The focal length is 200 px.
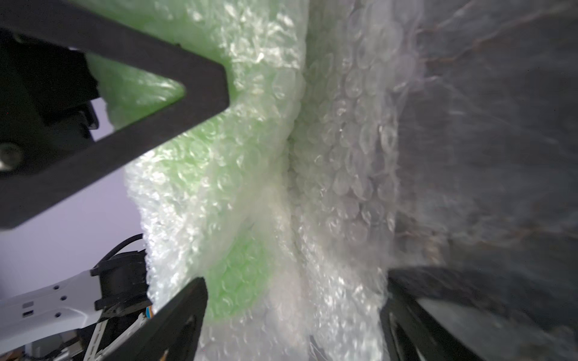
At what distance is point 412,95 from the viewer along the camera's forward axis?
74 mm

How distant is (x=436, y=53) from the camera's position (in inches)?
2.64

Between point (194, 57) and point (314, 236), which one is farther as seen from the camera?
point (314, 236)

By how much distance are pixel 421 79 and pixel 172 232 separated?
121mm

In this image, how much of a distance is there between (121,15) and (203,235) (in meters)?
0.084

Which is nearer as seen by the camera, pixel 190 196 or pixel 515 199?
pixel 515 199

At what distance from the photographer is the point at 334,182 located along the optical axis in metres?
0.108

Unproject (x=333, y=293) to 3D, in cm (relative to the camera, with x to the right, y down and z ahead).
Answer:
(2.6, 6.5, 12.1)

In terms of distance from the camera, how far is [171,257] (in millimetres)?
101

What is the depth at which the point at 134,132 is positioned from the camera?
0.231 ft

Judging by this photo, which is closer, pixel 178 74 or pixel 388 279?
pixel 178 74

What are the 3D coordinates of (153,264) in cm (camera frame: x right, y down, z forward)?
(-7.1, 4.3, 10.6)

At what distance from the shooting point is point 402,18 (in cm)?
7.2

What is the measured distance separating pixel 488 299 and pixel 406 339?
0.032 m

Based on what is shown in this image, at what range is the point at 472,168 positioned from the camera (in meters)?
0.065

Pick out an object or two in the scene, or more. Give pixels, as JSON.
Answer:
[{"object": "lime green wine glass", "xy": [237, 275]}]

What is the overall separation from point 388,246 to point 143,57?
11.6 centimetres

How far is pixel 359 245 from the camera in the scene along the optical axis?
0.103 meters
